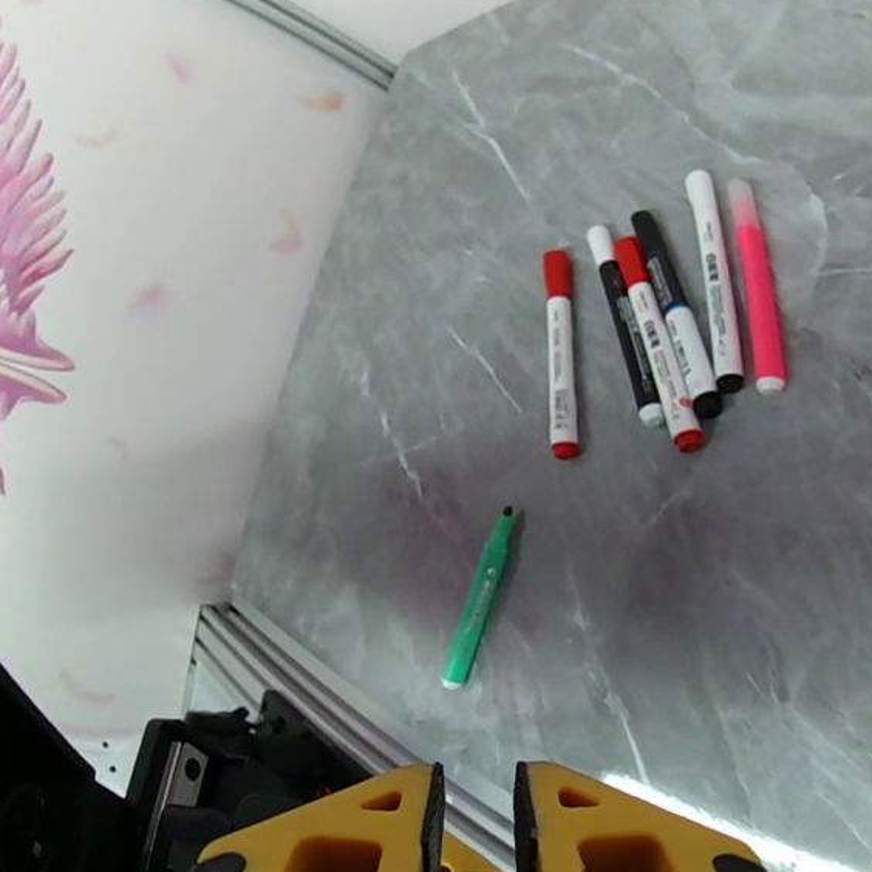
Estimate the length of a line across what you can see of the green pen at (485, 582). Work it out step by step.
True size ≈ 12.2 cm
Edges: (451, 688), (510, 507)
Size in the image = √((510 - 451)² + (688 - 507)²) = 190 px
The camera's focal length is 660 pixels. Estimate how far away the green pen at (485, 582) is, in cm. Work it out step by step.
Distance = focal length · true size / size in the image = 660 · 12.2 / 190 = 42.4 cm
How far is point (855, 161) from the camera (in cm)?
28.9
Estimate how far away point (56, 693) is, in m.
0.612
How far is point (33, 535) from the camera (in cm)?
58.6
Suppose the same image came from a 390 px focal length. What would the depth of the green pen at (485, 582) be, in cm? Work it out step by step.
Distance = focal length · true size / size in the image = 390 · 12.2 / 190 = 25.0 cm
